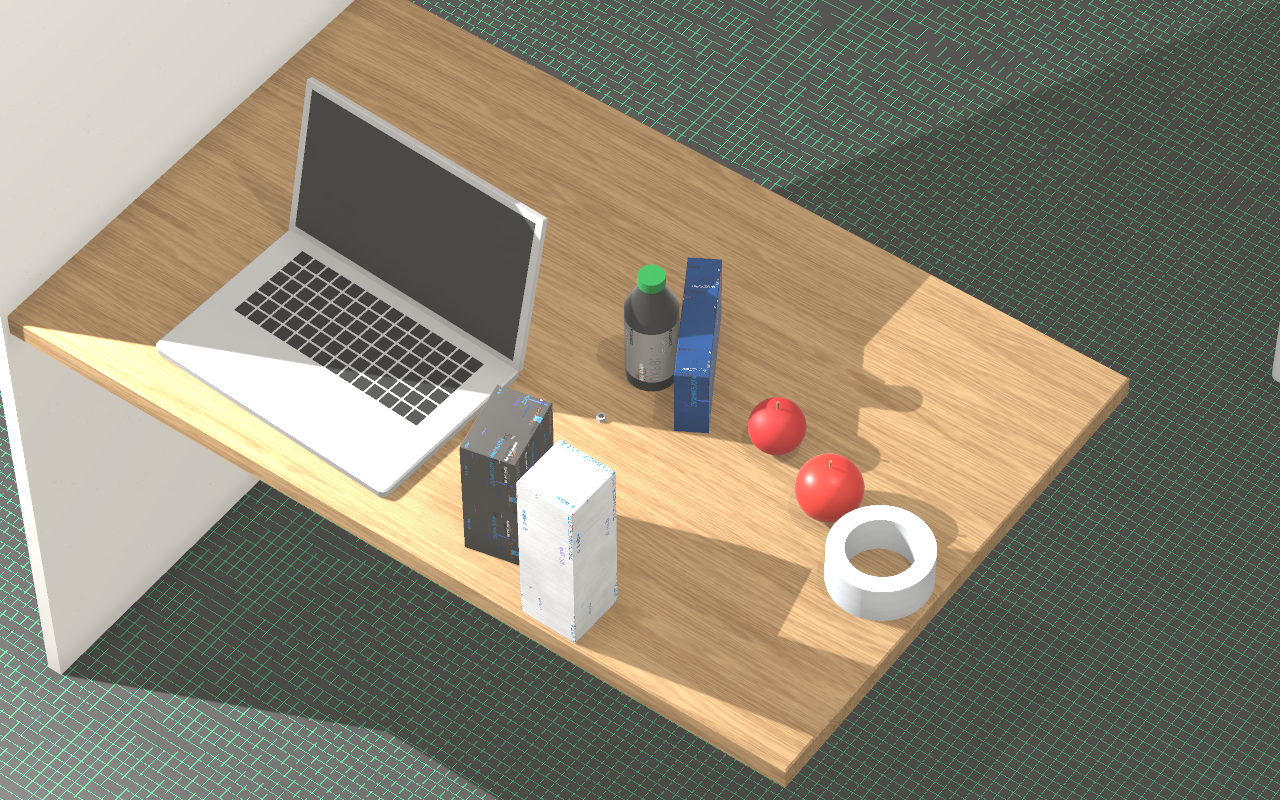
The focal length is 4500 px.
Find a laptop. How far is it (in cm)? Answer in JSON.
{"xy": [372, 300], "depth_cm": 492.1}
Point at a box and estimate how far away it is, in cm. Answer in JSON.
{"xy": [697, 345], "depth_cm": 477.1}
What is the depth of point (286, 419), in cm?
481.2
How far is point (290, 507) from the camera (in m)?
5.57
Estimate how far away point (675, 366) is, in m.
4.75
